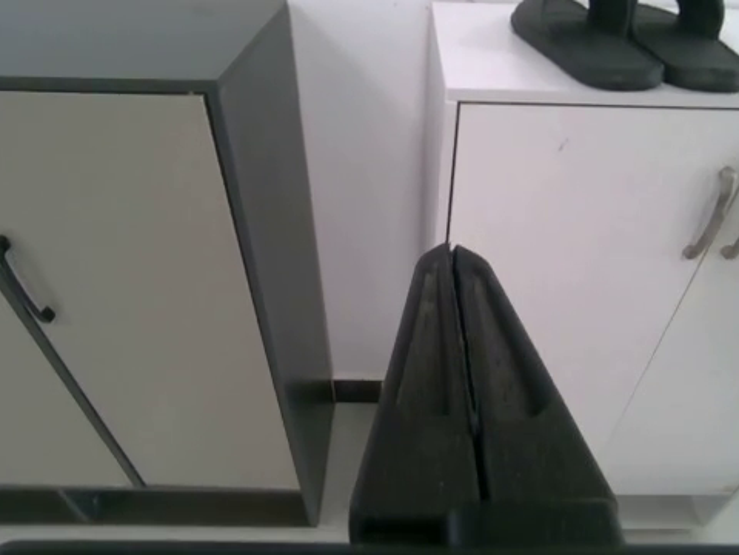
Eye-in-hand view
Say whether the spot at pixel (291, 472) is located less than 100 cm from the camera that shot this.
yes

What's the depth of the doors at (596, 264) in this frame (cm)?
That's 38.3 cm.

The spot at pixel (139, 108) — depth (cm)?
Its depth is about 32.1 cm.

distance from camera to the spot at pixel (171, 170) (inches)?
Close to 13.6 in.

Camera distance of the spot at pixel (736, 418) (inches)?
Somewhere near 19.9 in.

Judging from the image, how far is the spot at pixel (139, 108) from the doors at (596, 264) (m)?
The distance is about 0.339 m.

